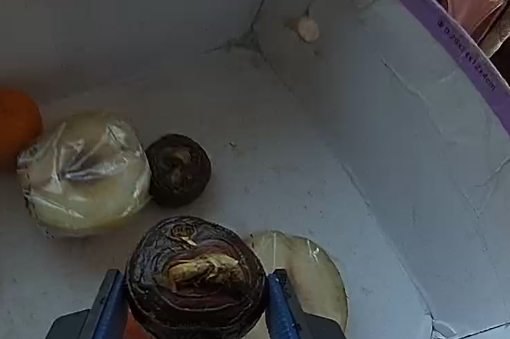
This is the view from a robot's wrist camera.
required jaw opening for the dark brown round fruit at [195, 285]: 40 millimetres.
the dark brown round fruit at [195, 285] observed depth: 106 millimetres.
